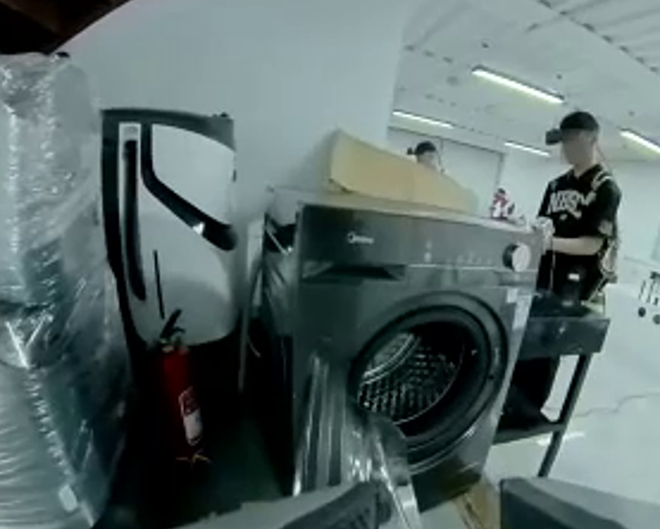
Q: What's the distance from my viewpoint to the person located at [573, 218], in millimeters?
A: 1298 mm.
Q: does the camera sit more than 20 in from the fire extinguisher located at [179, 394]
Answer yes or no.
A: yes
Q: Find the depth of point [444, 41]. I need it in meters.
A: 3.515 m, roughly.
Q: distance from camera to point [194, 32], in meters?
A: Maybe 1.529 m.
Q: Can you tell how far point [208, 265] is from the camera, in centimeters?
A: It's about 132.9 cm away.
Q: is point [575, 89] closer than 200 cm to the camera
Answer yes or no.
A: no
